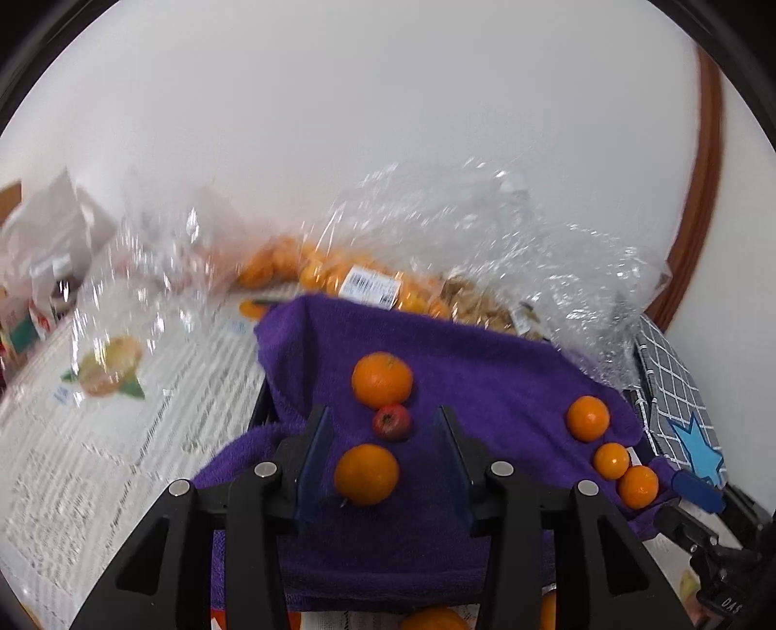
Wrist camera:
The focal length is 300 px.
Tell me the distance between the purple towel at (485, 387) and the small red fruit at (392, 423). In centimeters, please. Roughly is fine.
11 cm

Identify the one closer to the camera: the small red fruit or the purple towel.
the small red fruit

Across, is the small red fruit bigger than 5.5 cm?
no

